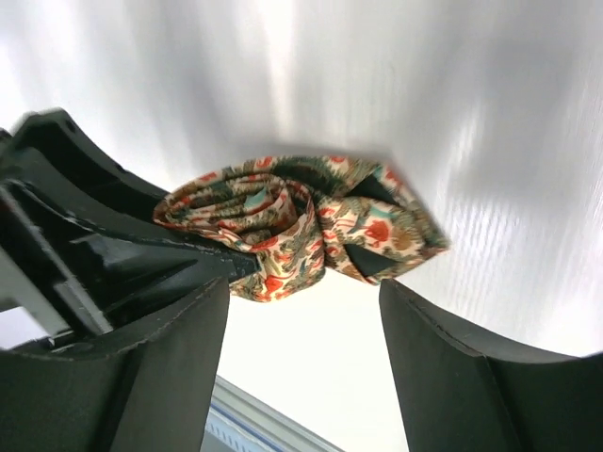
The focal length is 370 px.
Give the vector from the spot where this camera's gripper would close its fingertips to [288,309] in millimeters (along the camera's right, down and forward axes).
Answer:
(-13, 49, 149)

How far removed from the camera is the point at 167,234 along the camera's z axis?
189mm

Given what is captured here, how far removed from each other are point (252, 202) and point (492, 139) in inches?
4.69

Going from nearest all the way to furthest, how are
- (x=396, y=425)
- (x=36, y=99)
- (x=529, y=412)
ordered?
1. (x=529, y=412)
2. (x=396, y=425)
3. (x=36, y=99)

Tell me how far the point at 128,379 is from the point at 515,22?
0.562 feet

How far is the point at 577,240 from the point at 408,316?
10.7cm

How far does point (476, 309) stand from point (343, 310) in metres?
0.092

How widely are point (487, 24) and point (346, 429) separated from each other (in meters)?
0.321

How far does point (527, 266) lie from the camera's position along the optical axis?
0.581ft

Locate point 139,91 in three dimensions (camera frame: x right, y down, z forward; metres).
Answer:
(-0.131, -0.108, 0.288)

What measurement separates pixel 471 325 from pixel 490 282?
11.7 centimetres

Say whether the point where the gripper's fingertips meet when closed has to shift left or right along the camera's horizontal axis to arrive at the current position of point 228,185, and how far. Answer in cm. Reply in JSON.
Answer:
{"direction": "left", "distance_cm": 4.3}

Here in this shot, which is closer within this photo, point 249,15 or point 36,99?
point 249,15

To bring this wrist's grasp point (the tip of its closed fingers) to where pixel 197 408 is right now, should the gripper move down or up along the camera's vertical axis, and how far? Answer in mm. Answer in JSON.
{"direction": "down", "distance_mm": 35}

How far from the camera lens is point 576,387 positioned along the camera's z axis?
0.147 feet

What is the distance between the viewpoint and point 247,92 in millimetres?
228

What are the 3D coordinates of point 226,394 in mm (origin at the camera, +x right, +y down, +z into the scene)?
(-95, 198, 437)

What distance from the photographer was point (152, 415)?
76 millimetres

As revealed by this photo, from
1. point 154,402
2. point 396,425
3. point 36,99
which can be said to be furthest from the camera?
point 36,99

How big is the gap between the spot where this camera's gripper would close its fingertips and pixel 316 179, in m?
0.073

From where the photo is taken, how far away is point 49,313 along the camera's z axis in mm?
172

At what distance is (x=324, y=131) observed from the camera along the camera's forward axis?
0.209 meters

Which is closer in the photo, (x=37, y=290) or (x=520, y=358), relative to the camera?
(x=520, y=358)

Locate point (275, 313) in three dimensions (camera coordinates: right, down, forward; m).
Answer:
(-0.026, 0.071, 0.311)

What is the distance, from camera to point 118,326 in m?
0.185

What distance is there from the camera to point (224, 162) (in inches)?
10.52

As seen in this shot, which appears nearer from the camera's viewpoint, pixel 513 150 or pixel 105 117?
pixel 513 150
